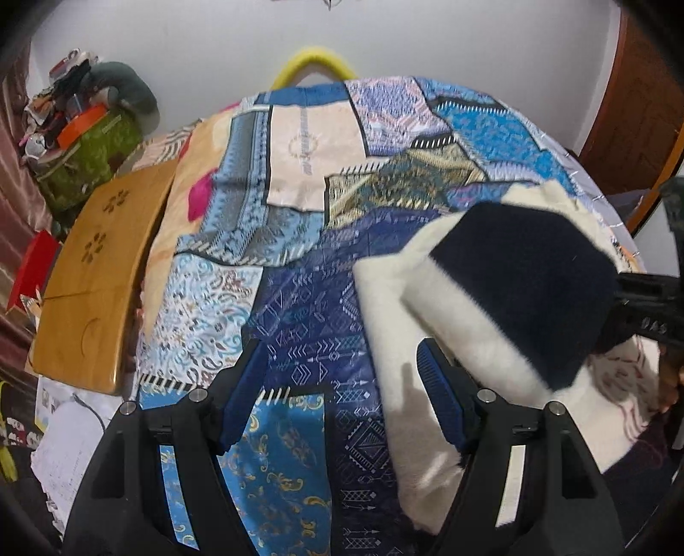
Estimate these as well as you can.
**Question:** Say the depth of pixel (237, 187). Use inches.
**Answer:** 13.6 in

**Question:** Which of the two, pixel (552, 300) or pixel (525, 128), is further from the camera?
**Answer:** pixel (525, 128)

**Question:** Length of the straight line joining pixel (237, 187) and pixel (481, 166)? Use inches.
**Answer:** 13.9 in

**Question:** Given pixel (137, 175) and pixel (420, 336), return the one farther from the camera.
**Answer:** pixel (137, 175)

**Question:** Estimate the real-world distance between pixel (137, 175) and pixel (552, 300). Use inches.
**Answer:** 29.7 in

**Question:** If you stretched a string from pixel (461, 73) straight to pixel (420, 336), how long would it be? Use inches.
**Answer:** 62.2 in

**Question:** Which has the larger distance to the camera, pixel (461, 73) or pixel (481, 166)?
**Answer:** pixel (461, 73)

